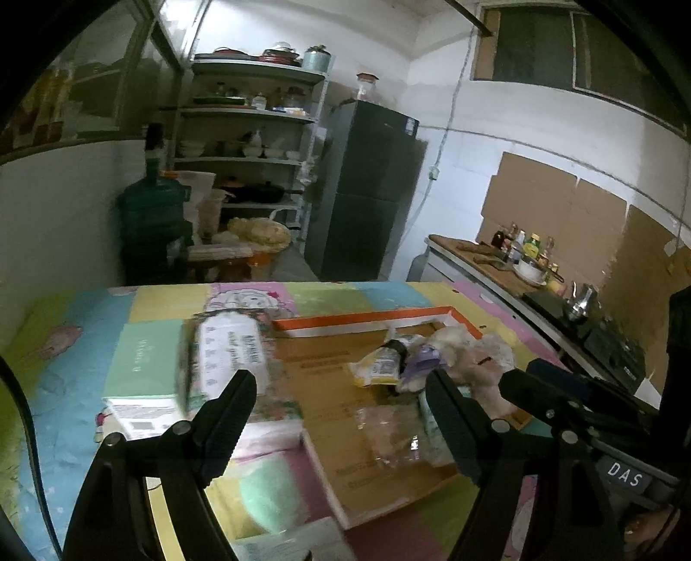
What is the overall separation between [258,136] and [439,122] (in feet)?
4.665

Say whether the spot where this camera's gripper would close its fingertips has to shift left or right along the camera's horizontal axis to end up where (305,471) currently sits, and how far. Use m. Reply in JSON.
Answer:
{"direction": "left", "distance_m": 0.030}

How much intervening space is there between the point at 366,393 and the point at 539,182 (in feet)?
5.205

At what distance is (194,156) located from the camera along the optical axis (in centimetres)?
140.8

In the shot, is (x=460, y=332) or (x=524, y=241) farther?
(x=524, y=241)

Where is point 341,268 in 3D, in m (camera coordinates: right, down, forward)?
(-0.010, -0.275, 2.217)

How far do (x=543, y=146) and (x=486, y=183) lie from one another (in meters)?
0.503

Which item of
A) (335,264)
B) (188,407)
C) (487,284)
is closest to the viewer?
(188,407)

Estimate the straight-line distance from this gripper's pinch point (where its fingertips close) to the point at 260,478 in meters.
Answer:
0.096

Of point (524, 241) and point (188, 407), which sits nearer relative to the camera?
point (188, 407)

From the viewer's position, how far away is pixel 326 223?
6.424 feet

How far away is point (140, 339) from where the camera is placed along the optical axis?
175 millimetres

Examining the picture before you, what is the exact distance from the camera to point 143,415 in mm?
140

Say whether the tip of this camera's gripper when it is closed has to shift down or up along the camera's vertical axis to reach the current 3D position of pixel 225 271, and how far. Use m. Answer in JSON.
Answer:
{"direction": "up", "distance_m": 0.147}

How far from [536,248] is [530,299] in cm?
58.1

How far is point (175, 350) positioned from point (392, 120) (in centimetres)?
198.6

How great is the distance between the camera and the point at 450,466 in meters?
0.202

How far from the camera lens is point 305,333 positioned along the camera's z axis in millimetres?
319

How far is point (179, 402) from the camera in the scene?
151 mm

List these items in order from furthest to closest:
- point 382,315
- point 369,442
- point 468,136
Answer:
point 468,136 → point 382,315 → point 369,442

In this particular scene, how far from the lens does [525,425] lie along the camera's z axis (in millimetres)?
245

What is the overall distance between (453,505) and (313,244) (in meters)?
2.141

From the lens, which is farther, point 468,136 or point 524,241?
point 468,136

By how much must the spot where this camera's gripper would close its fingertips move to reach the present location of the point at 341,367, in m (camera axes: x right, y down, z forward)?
(-0.002, 0.042, 0.165)

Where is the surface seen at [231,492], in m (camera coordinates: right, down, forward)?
(-0.084, 0.145, 0.148)

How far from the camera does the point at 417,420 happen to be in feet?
0.678

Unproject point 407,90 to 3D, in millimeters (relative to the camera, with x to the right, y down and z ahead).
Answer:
(626, -2061, 1922)
